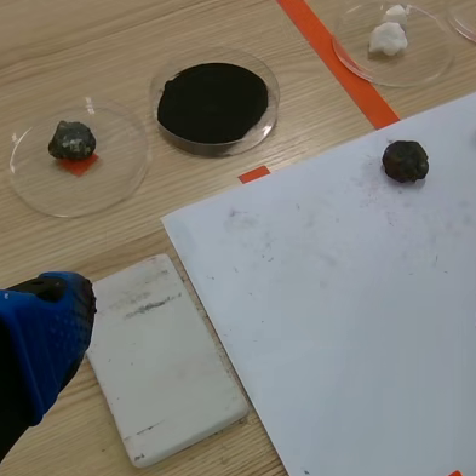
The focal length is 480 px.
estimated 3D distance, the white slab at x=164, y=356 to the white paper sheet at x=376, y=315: 0.12 metres
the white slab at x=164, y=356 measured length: 0.10 metres
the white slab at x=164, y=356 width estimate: 0.06 metres
